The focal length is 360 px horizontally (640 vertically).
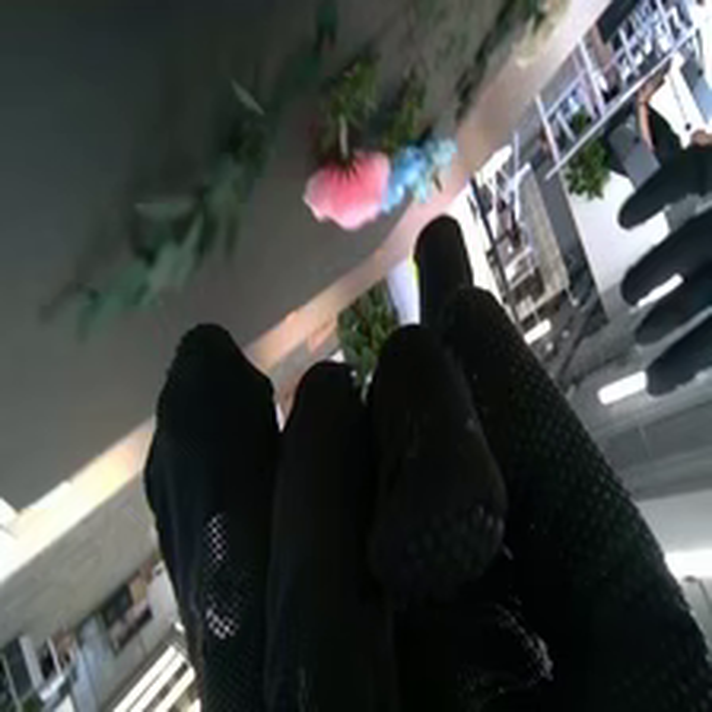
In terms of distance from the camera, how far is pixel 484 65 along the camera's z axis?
32.7cm

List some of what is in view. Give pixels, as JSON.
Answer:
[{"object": "leafy stem", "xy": [166, 262]}]

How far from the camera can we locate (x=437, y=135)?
36.4cm
